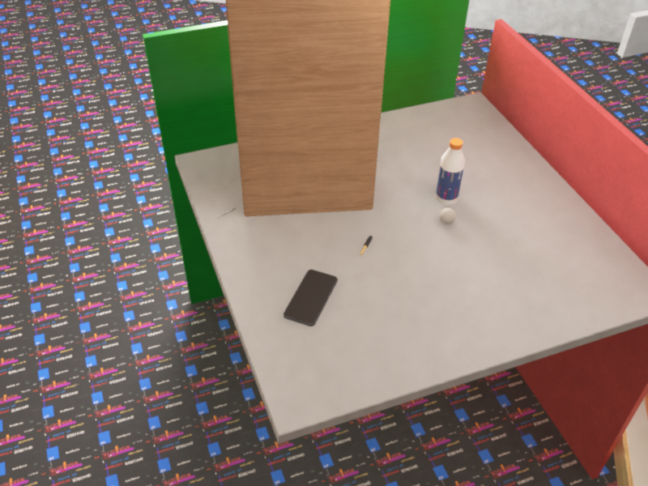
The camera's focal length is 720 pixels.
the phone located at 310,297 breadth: 0.07 metres
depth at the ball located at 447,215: 1.71 metres
